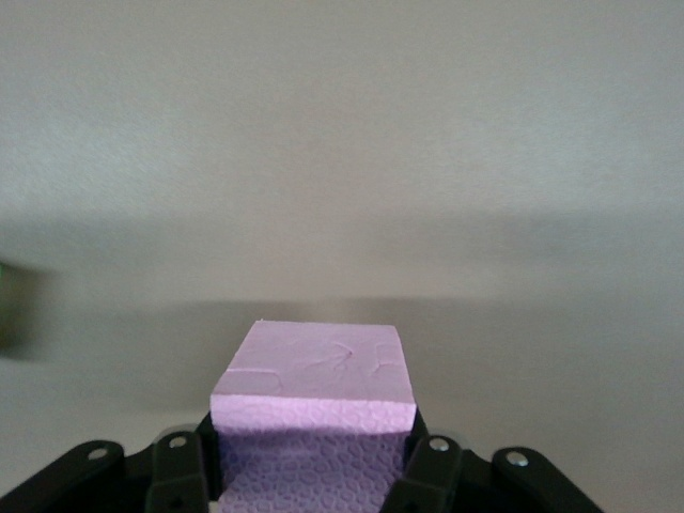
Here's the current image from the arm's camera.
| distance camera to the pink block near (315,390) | 12.1 cm |
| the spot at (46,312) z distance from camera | 25.5 cm |
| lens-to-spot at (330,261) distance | 26.1 cm |
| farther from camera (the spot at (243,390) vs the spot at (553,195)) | the spot at (553,195) |
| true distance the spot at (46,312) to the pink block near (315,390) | 22.2 cm |
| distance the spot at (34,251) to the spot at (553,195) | 32.4 cm |
